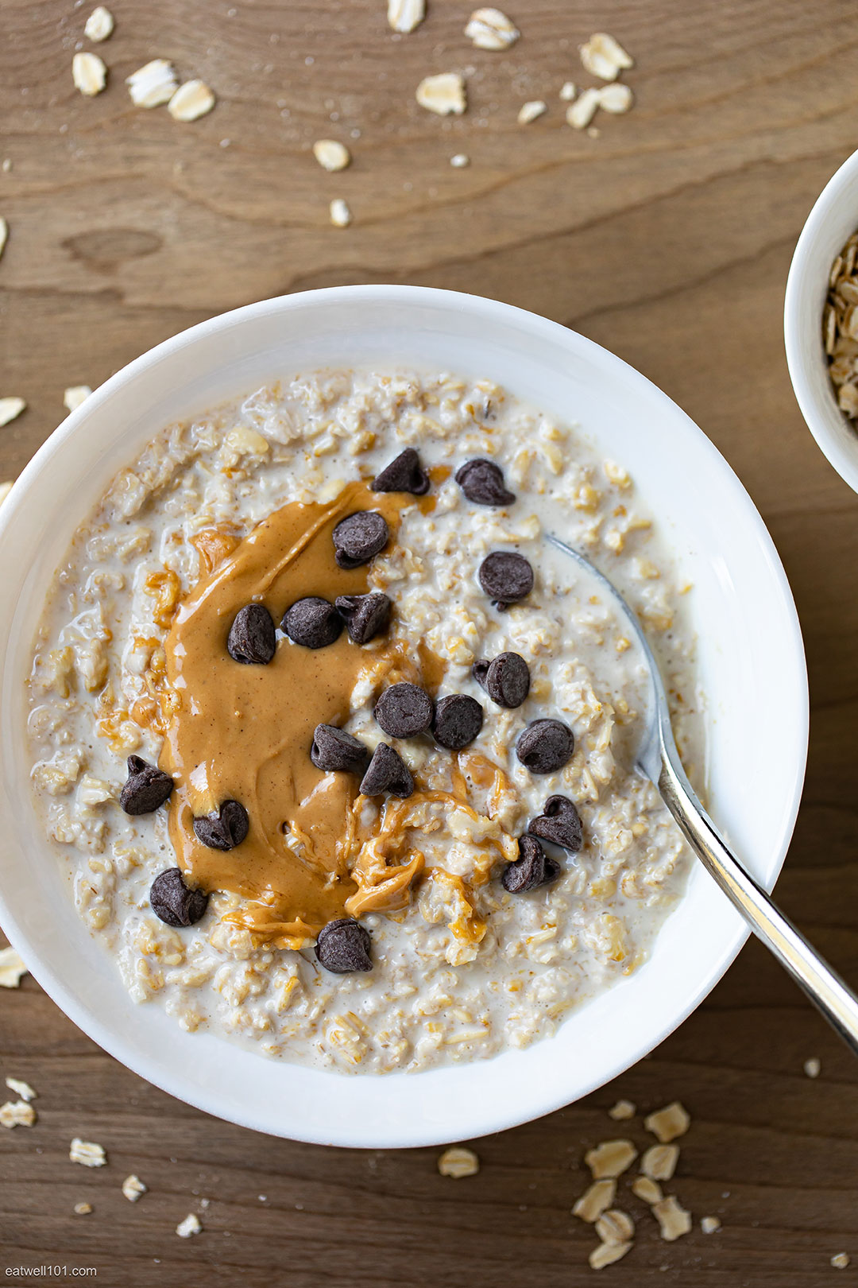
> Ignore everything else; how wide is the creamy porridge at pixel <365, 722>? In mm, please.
124 millimeters
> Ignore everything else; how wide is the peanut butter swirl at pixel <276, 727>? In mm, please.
46 millimeters
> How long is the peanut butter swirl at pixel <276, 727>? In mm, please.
76 millimeters
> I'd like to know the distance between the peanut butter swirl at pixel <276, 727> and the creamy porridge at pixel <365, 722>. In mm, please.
15 millimeters
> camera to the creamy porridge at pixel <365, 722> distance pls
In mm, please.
241 millimeters
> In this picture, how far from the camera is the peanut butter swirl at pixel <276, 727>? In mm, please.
239 millimeters
